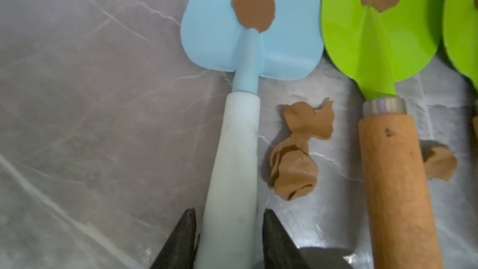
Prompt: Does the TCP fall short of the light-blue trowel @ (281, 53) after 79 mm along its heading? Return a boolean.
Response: false

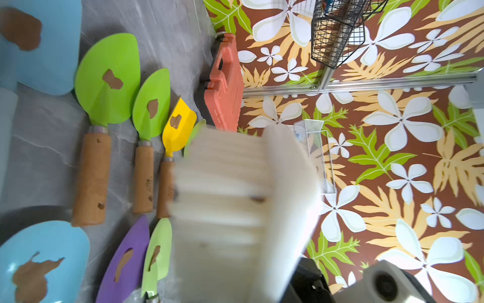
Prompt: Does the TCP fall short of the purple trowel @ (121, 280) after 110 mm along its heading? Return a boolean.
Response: false

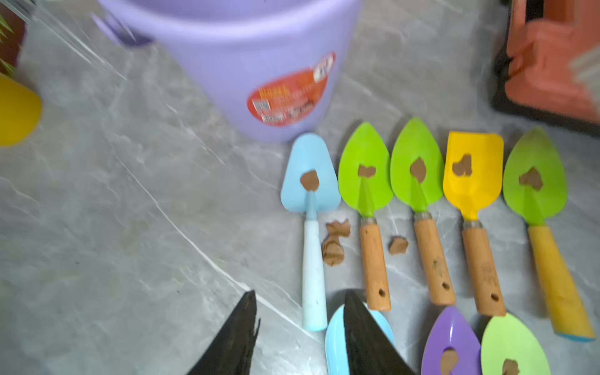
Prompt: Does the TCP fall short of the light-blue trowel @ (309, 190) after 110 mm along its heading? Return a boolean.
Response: true

